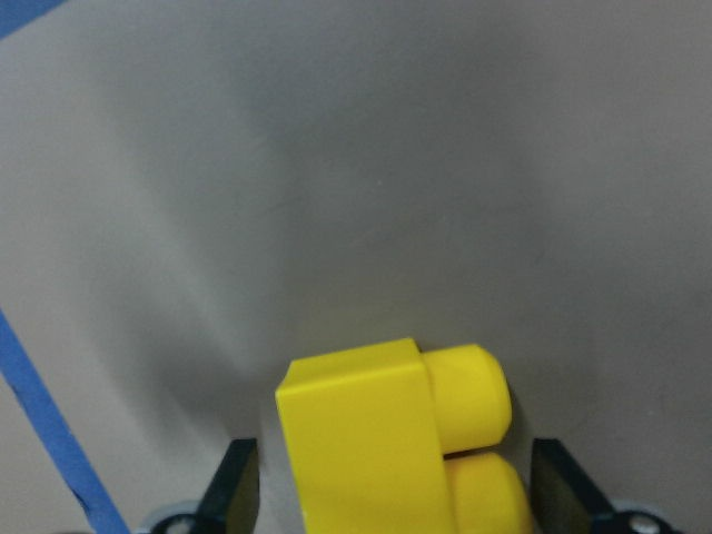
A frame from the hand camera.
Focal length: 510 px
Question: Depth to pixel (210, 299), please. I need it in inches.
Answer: I'd say 6.1 in.

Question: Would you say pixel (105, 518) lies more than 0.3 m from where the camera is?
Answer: No

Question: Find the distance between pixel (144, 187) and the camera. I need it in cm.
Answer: It's roughly 15.3 cm from the lens.

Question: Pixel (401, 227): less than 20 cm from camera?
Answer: Yes

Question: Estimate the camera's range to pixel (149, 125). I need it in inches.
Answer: 6.0 in, roughly.

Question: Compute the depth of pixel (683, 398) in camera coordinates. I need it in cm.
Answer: Roughly 15.7 cm.

